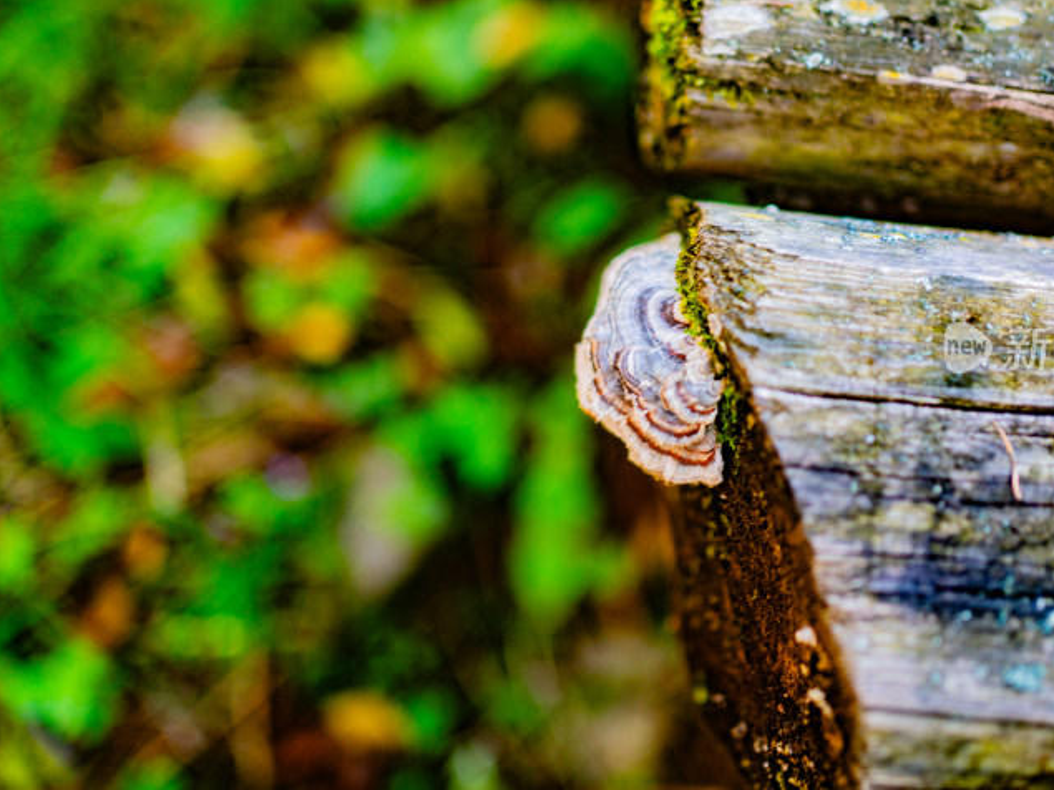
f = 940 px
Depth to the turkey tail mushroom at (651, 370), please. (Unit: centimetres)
approximately 18.7 centimetres
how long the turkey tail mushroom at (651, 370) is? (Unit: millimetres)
approximately 47 millimetres
